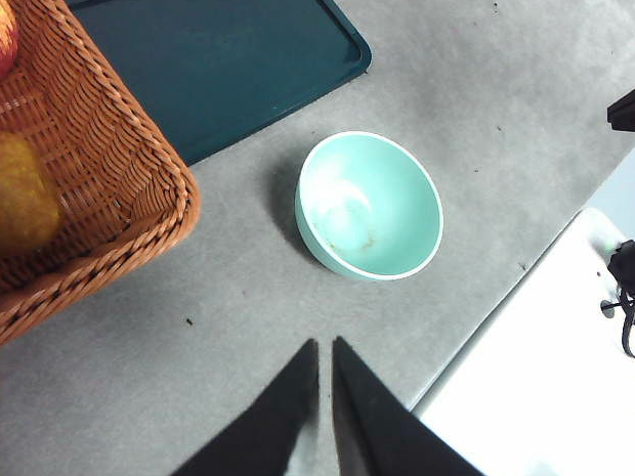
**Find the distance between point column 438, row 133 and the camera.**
The z-distance from the camera to point column 438, row 133 is 0.48 m.

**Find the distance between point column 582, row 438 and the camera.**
Point column 582, row 438 sits 0.41 m from the camera.

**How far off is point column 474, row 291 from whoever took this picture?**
Point column 474, row 291 appears at a camera distance of 0.43 m.

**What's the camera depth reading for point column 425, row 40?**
Looking through the camera, point column 425, row 40 is about 0.53 m away.

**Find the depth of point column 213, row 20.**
The estimated depth of point column 213, row 20 from the camera is 0.42 m.

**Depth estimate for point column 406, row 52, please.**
Point column 406, row 52 appears at a camera distance of 0.51 m.

